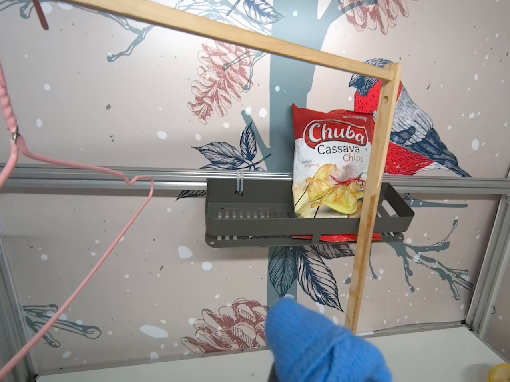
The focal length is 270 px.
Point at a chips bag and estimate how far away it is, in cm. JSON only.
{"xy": [333, 137], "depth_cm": 54.2}
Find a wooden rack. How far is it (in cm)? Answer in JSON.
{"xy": [216, 29], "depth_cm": 23.5}
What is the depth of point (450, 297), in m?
0.86
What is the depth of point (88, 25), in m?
0.47
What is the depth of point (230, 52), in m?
0.53
